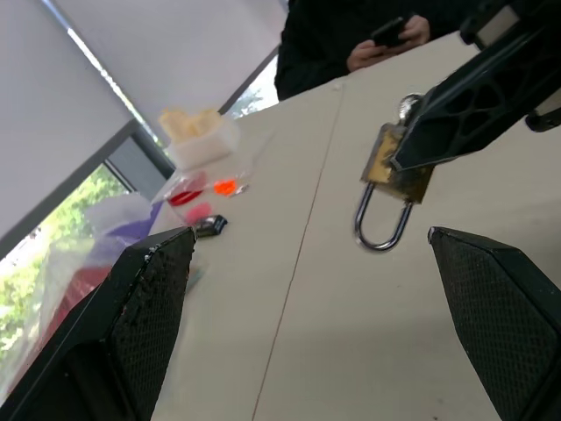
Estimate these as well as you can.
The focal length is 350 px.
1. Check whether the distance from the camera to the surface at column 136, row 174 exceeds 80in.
No.
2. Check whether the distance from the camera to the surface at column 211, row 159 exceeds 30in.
No.
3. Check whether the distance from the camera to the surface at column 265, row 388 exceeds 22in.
No.
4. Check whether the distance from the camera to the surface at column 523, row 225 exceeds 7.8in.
Yes.
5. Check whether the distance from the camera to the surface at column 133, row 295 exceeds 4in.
No.
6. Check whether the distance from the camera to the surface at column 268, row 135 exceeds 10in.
Yes.
